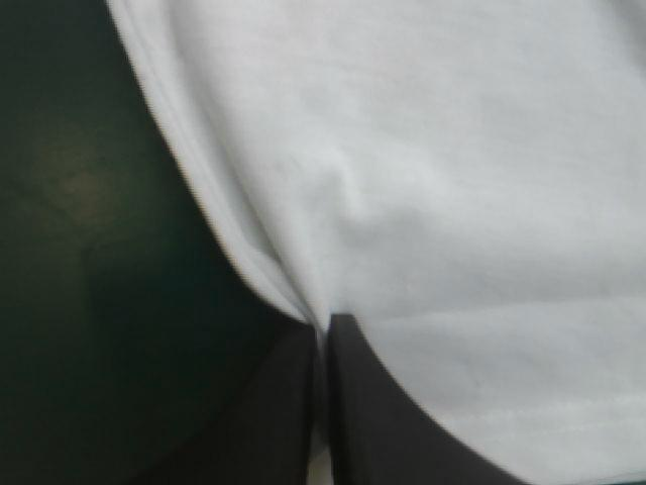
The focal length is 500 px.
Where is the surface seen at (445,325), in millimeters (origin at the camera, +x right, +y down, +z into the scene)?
(30, 26, 119)

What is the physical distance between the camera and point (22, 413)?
0.365ft

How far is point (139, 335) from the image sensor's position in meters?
0.108

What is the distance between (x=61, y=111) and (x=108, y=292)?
0.124ft

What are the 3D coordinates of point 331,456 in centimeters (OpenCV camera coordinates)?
(0.3, 5.0, 10.5)

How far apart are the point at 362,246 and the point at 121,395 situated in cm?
6.3

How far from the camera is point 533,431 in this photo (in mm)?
125

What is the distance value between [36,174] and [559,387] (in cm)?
12.8

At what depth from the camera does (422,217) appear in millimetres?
110

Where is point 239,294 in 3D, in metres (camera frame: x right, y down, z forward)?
(-0.017, 0.017, 0.108)

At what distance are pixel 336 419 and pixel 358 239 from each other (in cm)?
3.8

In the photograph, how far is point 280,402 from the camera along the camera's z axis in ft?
0.259

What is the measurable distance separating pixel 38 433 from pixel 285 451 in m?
0.075

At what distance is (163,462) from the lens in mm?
63

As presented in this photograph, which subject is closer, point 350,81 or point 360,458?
point 360,458

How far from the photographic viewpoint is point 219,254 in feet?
0.348

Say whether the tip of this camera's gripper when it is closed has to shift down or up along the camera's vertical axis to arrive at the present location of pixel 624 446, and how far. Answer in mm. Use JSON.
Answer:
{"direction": "down", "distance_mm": 26}

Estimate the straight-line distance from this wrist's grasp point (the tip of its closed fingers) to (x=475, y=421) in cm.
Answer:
4.2

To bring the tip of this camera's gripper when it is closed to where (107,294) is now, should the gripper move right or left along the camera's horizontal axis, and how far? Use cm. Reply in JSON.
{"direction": "left", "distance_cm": 4.6}

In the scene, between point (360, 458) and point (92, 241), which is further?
point (92, 241)

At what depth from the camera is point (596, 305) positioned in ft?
0.401

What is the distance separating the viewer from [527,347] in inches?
4.75

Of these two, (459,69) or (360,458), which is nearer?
(360,458)

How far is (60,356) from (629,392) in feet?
0.442

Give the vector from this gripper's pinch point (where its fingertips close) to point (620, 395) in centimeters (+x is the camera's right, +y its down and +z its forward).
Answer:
(7.4, 1.3, 0.6)
